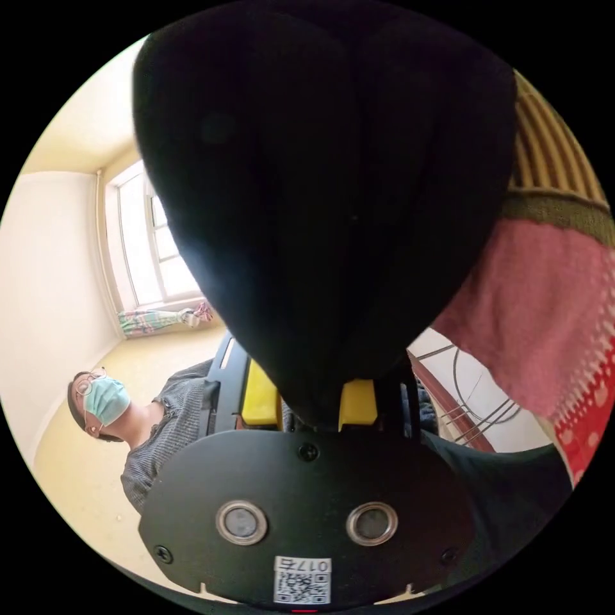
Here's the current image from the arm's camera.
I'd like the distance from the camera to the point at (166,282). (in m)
2.24 m
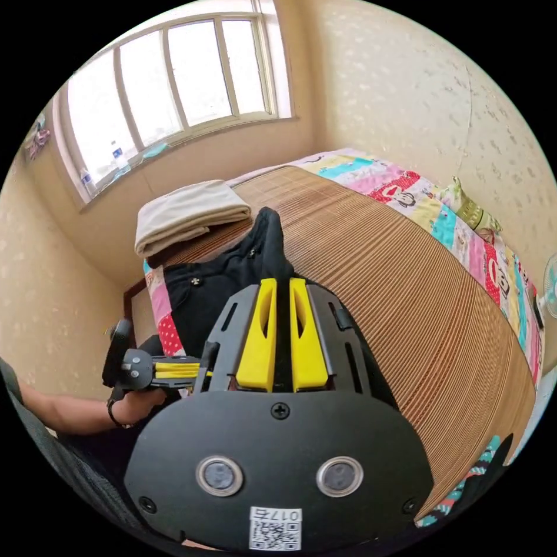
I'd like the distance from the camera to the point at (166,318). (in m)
0.40 m
